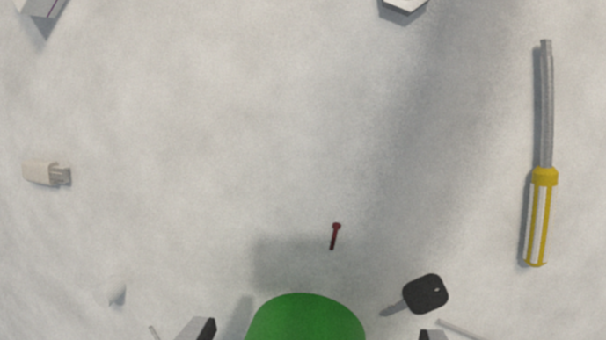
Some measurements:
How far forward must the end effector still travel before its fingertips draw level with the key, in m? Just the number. 0.086
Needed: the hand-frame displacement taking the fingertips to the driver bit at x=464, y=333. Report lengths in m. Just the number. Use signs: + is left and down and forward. (-0.093, +0.079, +0.082)
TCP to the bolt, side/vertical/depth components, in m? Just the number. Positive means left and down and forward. (-0.004, -0.004, +0.087)
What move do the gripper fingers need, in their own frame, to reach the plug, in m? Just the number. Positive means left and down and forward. (+0.217, -0.037, +0.085)
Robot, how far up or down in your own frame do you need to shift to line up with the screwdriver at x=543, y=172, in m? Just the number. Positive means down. -0.041
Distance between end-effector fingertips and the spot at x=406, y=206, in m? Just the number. 0.103
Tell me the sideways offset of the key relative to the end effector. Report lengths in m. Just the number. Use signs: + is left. -0.058
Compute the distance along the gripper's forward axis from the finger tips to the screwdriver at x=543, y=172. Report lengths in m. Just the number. 0.075
